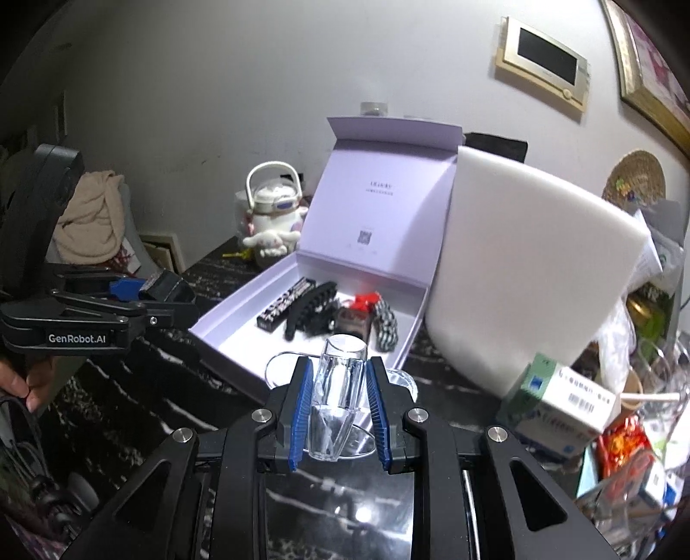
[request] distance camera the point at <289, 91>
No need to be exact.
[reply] roughly 506 mm
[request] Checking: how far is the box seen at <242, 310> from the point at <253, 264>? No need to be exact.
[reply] roughly 183 mm
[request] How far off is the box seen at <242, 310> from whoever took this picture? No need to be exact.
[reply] roughly 349 mm
